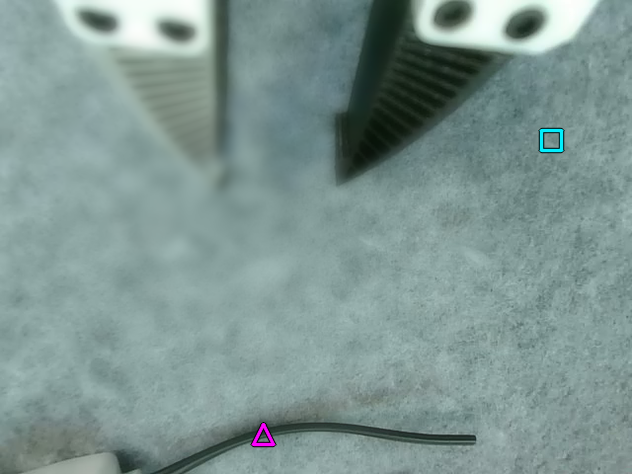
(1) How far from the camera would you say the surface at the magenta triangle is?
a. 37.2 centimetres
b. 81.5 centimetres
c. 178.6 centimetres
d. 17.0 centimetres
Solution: d
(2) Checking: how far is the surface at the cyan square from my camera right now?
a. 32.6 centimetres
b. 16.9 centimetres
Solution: b
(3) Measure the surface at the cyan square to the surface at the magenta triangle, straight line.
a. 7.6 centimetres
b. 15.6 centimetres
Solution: b
